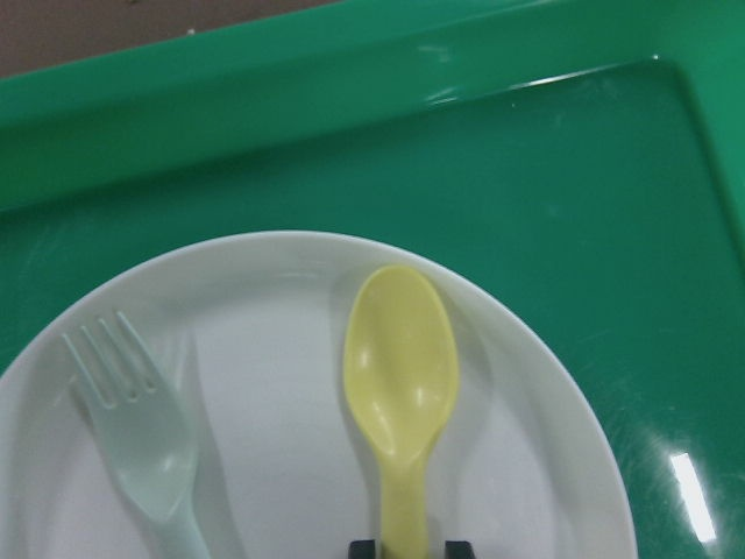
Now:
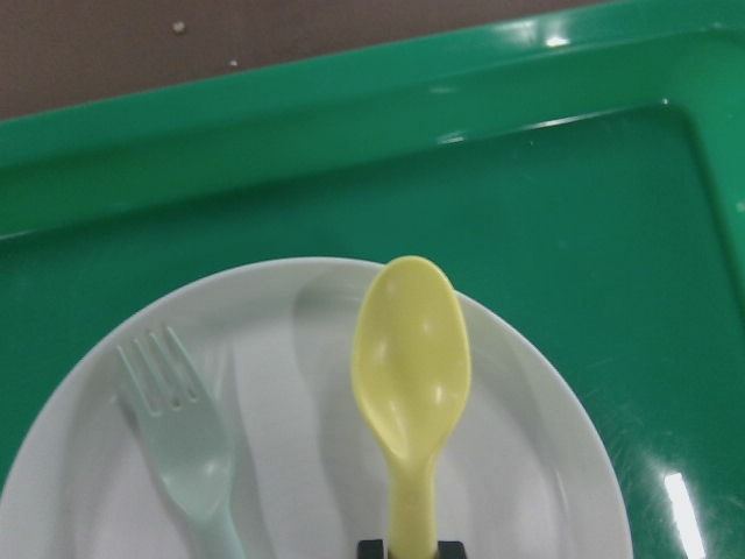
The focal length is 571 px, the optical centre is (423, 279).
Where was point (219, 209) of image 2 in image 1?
[177, 182]
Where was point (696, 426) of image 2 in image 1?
[700, 400]
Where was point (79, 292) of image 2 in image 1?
[25, 277]
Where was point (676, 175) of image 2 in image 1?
[670, 134]
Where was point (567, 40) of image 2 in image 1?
out of view
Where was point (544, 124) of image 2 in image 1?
[527, 82]
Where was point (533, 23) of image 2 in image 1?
out of view
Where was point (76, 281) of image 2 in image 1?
[21, 264]
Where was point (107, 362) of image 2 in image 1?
[54, 350]
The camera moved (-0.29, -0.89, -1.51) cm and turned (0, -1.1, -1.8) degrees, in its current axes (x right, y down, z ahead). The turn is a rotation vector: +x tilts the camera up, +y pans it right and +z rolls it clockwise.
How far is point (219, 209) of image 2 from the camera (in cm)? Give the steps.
Match in image 1: (177, 182)
Lens distortion: small
Corrected for the turn = (177, 182) rotated by (0, 1.1, 1.8) degrees = (193, 175)
Shift in y = 175 − 209 = -34 px
Pixels from centre = 175 − 279 = -104 px
Depth = (focal length × move down − pixels from centre × move ahead) / shift = (571 × (-0.89) − (-104) × (-1.51)) / (-34) = (-508.19 − 157.04) / (-34) = -665.23 / (-34) = 19.6 cm
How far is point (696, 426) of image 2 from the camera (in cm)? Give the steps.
Match in image 1: (700, 400)
Lens distortion: small
Corrected for the turn = (700, 400) rotated by (0, 1.1, 1.8) degrees = (710, 410)
Shift in y = 410 − 426 = -16 px
Pixels from centre = 410 − 279 = 131 px
Depth = (focal length × move down − pixels from centre × move ahead) / shift = (571 × (-0.89) − 131 × (-1.51)) / (-16) = (-508.19 − (-197.81)) / (-16) = -310.38 / (-16) = 19.4 cm
